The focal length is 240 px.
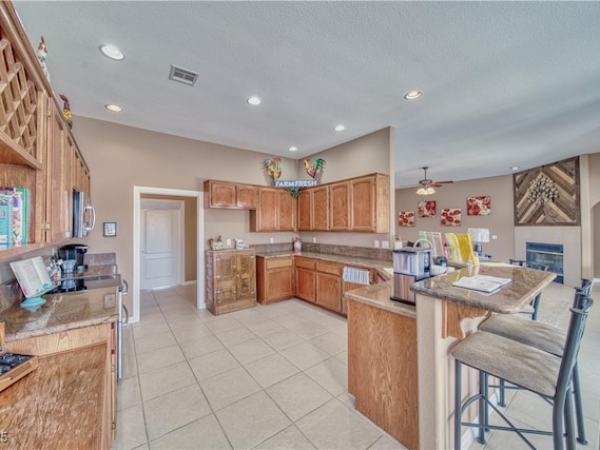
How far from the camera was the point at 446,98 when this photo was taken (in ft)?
10.1

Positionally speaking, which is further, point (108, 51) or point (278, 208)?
point (278, 208)

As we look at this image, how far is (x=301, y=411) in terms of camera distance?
1.97m

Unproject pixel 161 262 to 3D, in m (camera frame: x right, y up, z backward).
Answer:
(-3.37, -0.92, -5.72)

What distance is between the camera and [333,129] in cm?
392

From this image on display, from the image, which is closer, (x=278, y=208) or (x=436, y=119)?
(x=436, y=119)

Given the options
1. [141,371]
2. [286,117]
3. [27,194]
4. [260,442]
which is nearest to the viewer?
[27,194]

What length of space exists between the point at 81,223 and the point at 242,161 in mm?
3055

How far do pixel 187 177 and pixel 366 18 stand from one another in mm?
3488

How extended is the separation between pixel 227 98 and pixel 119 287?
2.36m

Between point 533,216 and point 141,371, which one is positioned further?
point 533,216

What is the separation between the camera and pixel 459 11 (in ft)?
5.93

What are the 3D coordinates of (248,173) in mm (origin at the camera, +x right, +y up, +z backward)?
(-1075, 1054, -4910)

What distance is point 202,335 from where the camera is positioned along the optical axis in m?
3.23

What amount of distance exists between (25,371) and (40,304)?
0.83 m

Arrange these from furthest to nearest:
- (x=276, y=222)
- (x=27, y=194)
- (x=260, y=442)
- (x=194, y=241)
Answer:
(x=194, y=241)
(x=276, y=222)
(x=260, y=442)
(x=27, y=194)

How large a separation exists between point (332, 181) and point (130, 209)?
11.5 feet

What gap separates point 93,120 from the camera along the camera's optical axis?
3335 mm

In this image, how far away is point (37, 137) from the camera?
1.27m

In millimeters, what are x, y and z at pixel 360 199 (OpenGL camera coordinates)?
(981, 423, -4141)

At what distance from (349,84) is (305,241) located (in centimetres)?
344

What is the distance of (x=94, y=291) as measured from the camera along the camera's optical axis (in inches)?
80.6

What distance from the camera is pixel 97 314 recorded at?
59.7 inches
